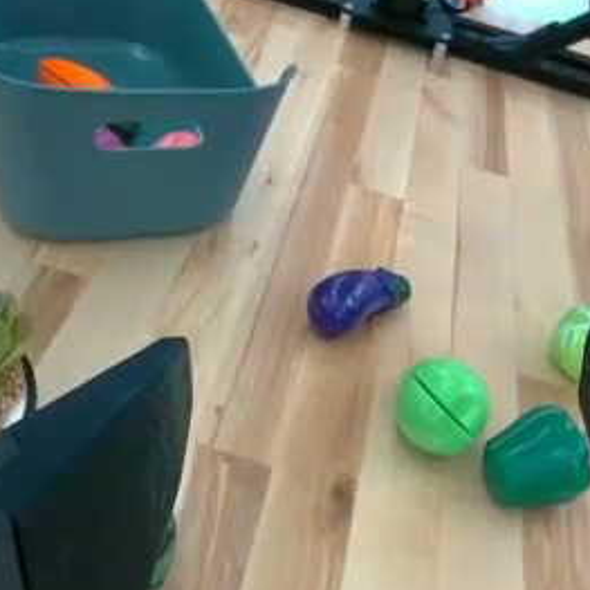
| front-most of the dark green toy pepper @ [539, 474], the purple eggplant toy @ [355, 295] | the dark green toy pepper |
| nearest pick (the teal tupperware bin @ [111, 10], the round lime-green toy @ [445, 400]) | the round lime-green toy |
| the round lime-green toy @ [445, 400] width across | 5 cm |
